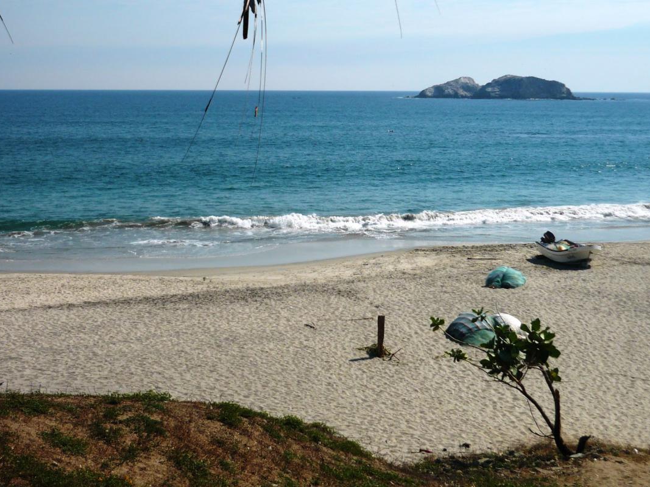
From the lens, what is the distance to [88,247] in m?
25.0

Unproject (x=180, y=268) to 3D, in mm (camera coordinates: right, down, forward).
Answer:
(-5377, 914, 21912)

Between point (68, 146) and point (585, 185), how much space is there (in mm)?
45718

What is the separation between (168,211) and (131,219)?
2284mm

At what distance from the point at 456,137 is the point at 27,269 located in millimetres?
59737

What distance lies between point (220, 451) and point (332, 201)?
27693mm

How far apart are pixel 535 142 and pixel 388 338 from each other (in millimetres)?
59349

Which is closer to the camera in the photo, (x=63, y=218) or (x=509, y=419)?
(x=509, y=419)

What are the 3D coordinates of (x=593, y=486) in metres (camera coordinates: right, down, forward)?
(3.56, 3.23, 7.95)

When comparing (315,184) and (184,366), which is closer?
(184,366)

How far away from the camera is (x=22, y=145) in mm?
56210

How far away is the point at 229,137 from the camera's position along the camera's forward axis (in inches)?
2669

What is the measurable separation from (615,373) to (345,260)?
38.7 ft

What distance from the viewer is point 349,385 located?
11653 millimetres

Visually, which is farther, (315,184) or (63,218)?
(315,184)

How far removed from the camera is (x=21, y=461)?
20.4ft

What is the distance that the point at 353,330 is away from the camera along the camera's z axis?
48.4ft

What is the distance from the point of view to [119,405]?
8341 mm

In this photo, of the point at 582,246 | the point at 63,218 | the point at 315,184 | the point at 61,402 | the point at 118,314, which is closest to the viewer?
the point at 61,402

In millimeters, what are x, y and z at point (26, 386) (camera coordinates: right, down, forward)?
(-5553, 2657, 10937)

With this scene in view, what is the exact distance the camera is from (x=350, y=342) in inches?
548

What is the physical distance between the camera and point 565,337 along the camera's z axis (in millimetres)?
14456

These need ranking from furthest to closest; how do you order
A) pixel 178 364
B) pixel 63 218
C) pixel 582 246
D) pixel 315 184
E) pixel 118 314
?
pixel 315 184 → pixel 63 218 → pixel 582 246 → pixel 118 314 → pixel 178 364
